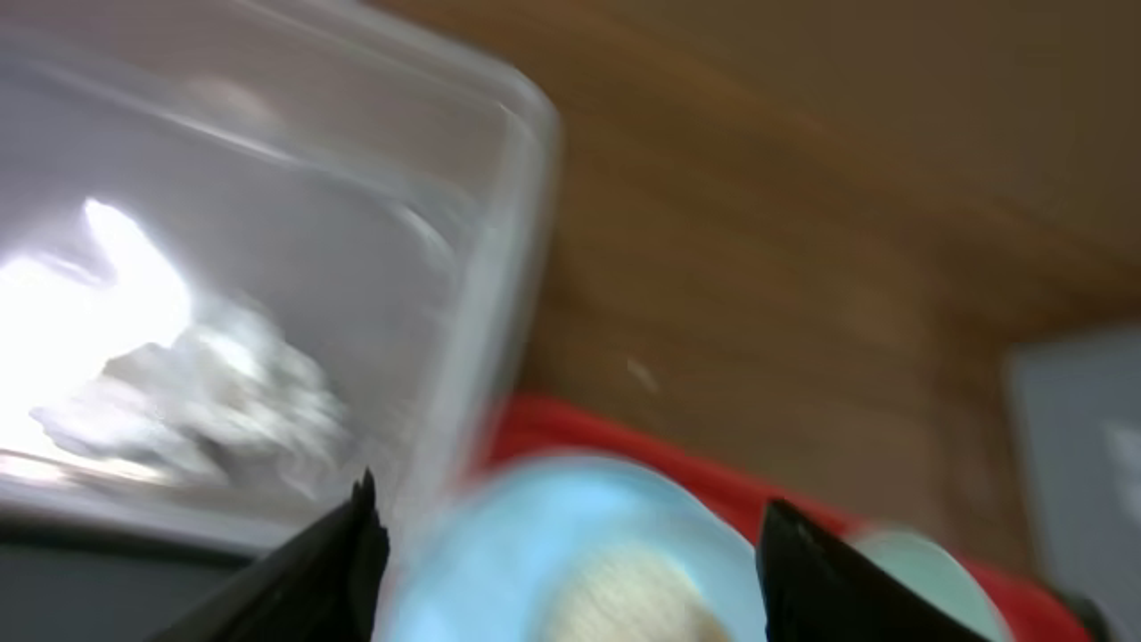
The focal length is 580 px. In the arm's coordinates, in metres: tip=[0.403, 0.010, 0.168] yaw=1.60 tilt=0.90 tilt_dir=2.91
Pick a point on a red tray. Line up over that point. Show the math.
Red tray: pixel (544, 427)
Going straight down, the gripper lands at: (446, 552)
Offset right in the picture ≈ 0.043 m
Offset up in the picture ≈ 0.057 m
Picture right, in the arm's axes = (cos(yaw), sin(yaw)) = (cos(1.60), sin(1.60)) = (-0.029, 1.000)
Picture up, in the arm's axes = (-sin(yaw), cos(yaw)) = (-1.000, -0.029)
Move = offset right * picture right + offset up * picture up = 0.043 * (-0.029, 1.000) + 0.057 * (-1.000, -0.029) = (-0.058, 0.041) m
Goal = tip + move = (0.403, 0.010) + (-0.058, 0.041) = (0.345, 0.051) m
Length of the move = sqrt((-0.058)^2 + 0.041^2) = 0.071 m
Lined up before moving (within 0.02 m)? 0.071 >= 0.02, so no
